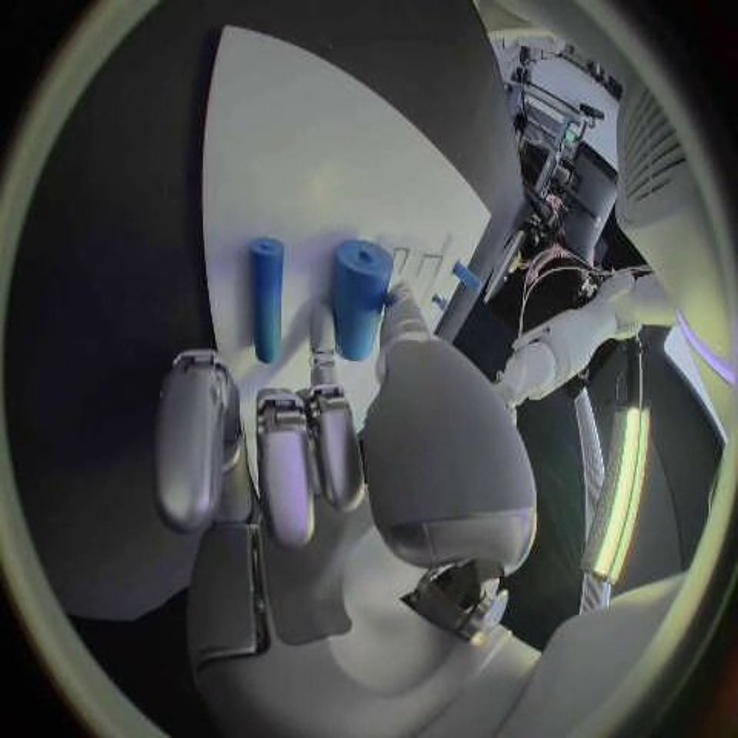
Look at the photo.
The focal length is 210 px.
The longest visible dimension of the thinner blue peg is 49 mm.
